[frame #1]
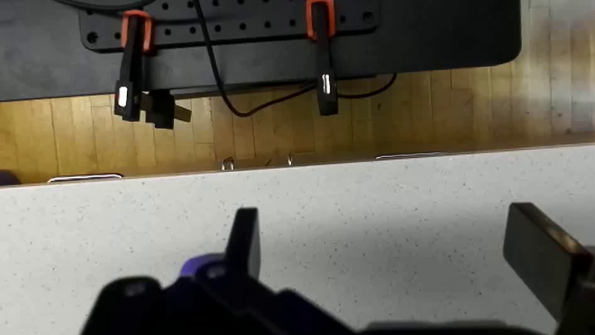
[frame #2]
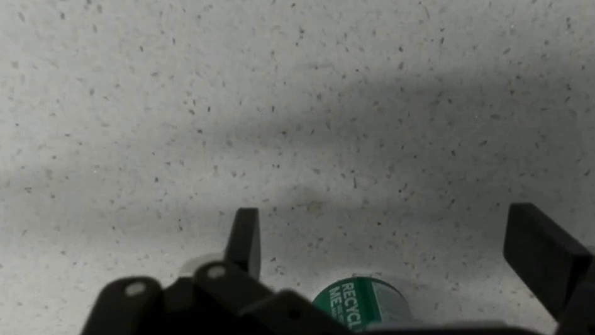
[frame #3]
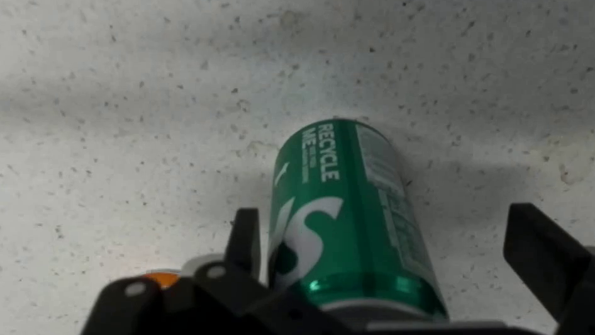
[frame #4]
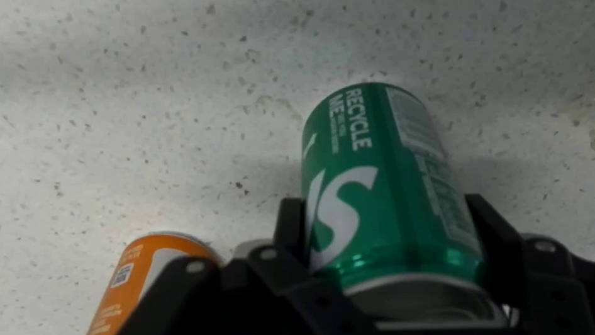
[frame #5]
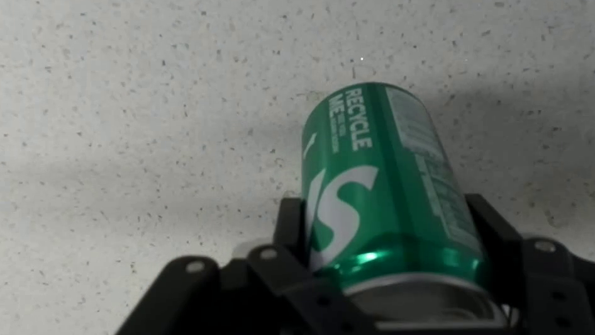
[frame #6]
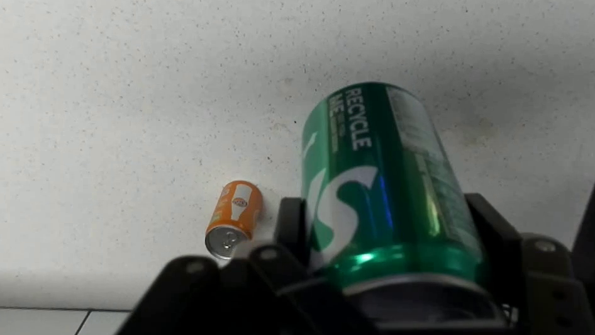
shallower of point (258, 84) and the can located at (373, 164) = can located at (373, 164)
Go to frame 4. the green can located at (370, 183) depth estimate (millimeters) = 136
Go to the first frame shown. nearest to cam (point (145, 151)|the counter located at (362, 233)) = counter located at (362, 233)
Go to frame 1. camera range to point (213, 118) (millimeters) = 1385
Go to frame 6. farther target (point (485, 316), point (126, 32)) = point (126, 32)
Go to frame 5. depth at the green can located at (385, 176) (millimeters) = 136
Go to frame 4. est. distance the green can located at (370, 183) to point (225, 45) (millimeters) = 84
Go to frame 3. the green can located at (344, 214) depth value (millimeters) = 147
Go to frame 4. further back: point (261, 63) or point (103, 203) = point (103, 203)
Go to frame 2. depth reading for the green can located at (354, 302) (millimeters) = 217
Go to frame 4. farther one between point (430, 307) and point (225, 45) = point (225, 45)
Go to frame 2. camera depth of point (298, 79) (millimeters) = 208
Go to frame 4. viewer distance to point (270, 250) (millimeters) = 124
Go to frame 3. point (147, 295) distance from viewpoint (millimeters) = 104
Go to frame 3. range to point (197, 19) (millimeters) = 175
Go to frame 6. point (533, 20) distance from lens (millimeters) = 493
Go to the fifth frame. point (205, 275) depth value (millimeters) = 111
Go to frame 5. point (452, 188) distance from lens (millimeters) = 142
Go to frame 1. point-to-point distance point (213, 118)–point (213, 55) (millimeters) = 947
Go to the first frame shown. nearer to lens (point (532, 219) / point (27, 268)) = point (532, 219)
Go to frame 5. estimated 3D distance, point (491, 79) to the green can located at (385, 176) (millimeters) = 122
